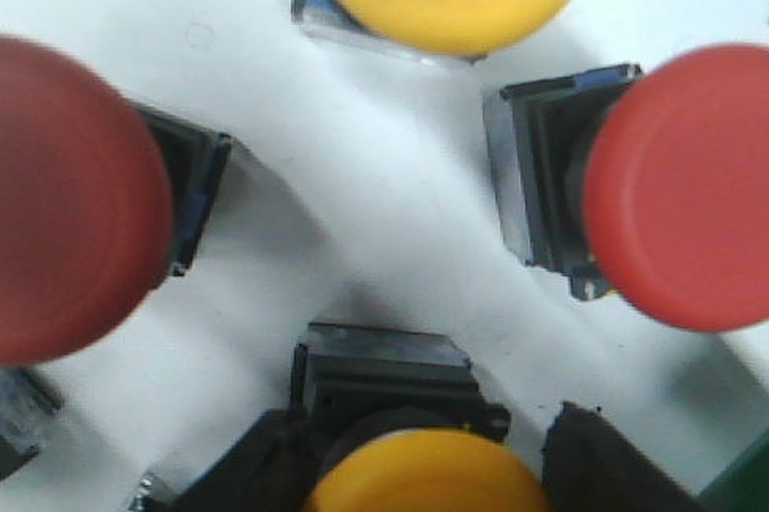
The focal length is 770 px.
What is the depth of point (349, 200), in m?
0.168
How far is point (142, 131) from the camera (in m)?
0.091
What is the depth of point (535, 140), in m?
0.136
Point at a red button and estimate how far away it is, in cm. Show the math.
Location: (722, 179)
Opposite edges: (722, 46), (722, 330)
Size in pixels = 330 − 46 = 284 px
Actual size ≈ 3.7 cm
Depth = focal length × actual size ÷ size in pixels = 770 × 3.7 ÷ 284 = 10.0 cm
